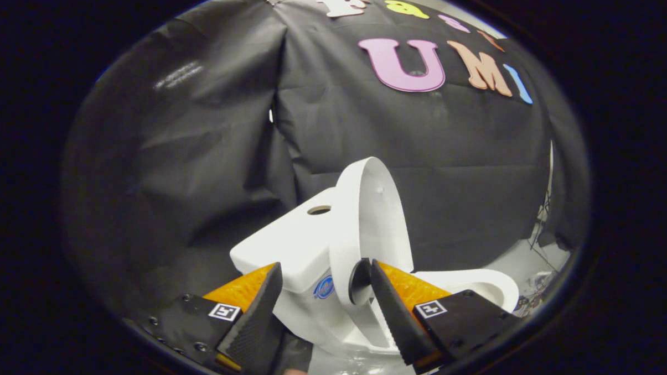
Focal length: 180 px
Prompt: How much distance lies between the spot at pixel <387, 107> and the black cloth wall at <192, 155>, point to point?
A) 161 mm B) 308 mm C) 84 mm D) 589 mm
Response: D

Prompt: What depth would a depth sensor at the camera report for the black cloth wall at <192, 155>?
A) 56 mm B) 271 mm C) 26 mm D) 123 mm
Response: B

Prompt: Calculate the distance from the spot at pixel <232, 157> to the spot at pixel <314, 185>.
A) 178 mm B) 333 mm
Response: B

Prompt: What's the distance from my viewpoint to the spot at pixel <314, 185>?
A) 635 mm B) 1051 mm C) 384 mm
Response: A

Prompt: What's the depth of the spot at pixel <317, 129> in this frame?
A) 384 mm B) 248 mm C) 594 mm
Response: C

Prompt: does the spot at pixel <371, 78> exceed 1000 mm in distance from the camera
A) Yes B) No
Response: B

